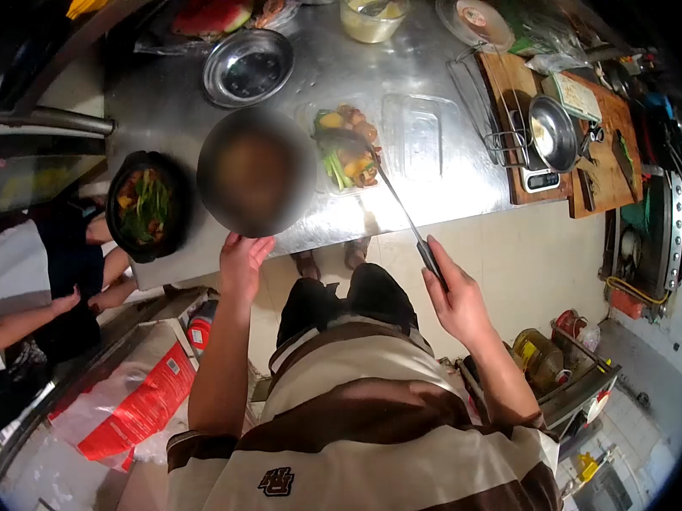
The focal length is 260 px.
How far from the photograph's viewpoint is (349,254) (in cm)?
126.9

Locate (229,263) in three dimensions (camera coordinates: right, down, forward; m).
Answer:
(-0.176, 0.012, 0.388)

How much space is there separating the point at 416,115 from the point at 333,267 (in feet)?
3.204

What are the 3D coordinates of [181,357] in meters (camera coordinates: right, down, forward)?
(-0.610, 0.390, 0.816)

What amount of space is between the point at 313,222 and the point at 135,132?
17.62 inches

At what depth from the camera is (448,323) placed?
0.307m

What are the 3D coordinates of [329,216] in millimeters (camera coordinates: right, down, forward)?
(-20, -69, 457)

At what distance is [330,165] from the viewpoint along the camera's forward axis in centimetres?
39.8

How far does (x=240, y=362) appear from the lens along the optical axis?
14.11 inches

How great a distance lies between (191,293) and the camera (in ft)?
3.881

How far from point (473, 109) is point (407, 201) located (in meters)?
0.250

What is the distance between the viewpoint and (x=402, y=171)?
0.444 metres

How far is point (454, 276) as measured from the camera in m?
0.304

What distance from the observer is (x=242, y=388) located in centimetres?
34.7

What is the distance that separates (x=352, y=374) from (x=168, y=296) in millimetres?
1340

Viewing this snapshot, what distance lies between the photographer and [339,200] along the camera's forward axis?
0.445 m
